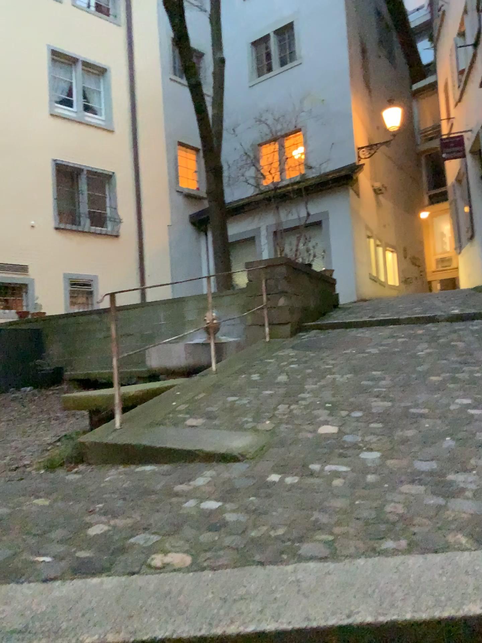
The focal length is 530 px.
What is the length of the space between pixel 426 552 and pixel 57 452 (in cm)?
213

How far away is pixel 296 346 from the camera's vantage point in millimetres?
4836

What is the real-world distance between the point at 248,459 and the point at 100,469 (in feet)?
2.45

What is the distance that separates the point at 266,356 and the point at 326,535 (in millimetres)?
2901

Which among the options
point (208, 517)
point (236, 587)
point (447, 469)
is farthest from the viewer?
point (447, 469)

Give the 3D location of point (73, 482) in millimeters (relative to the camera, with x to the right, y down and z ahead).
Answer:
(-778, 781, 2477)

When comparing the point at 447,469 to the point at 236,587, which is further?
the point at 447,469

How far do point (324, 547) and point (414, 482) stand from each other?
2.02 ft

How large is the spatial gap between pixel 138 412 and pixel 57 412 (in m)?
1.55

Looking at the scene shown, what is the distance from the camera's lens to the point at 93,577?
1548mm

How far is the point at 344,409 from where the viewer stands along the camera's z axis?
10.0 feet

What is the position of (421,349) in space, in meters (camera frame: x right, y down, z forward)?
(1.43, 0.27, 4.19)

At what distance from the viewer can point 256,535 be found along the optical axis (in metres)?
1.77

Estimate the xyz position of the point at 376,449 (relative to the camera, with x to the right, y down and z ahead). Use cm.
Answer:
(63, 62, 245)

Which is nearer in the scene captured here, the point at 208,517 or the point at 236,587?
the point at 236,587

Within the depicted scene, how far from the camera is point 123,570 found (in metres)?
1.59

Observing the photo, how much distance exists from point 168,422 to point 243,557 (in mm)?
1612

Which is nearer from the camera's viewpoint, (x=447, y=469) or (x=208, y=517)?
(x=208, y=517)

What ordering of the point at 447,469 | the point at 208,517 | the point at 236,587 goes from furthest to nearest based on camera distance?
the point at 447,469
the point at 208,517
the point at 236,587

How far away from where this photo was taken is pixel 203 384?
3949 millimetres

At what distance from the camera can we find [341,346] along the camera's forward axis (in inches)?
181

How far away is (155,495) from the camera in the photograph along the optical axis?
221 centimetres

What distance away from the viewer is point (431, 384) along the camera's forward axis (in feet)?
10.9
